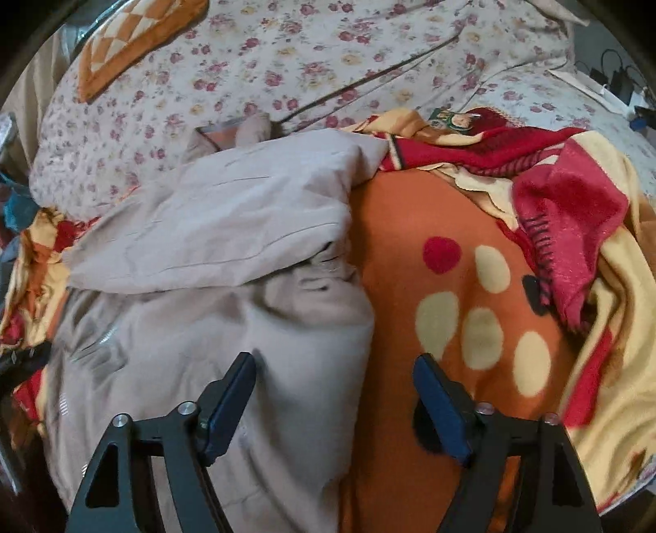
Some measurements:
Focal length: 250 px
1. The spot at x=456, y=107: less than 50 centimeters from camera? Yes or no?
yes
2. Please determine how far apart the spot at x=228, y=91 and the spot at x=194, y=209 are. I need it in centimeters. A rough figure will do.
Estimated: 28 centimeters.
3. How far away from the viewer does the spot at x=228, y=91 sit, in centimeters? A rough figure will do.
It's 29 centimeters away.
